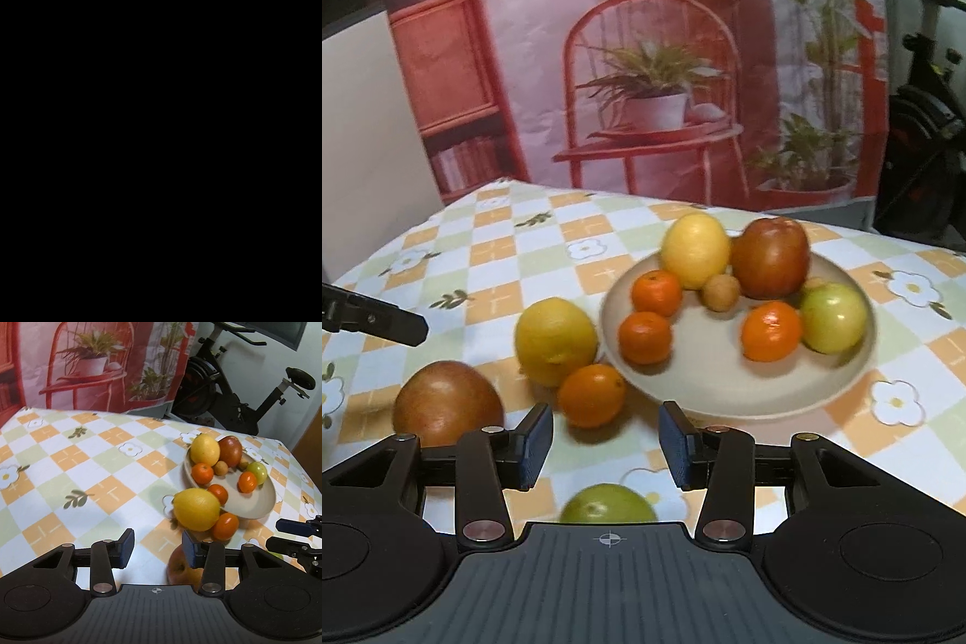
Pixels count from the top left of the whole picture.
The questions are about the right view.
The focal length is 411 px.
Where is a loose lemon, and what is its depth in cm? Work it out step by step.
Position in the image: (556, 341)
Endpoints: (519, 364), (587, 315)
Span in the image = √((587 − 519)² + (364 − 315)²) = 84 px
Real span ≈ 5.3 cm
Depth = focal length × real span ÷ span in the image = 411 × 5.3 ÷ 84 = 25.9 cm
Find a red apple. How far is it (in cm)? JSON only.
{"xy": [447, 404], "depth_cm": 20.7}
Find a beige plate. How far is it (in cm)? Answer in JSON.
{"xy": [733, 398], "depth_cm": 23.6}
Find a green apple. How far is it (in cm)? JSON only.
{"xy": [609, 503], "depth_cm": 15.5}
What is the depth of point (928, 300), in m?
0.271
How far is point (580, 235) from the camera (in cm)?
45.1
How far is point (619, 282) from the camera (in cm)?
31.7
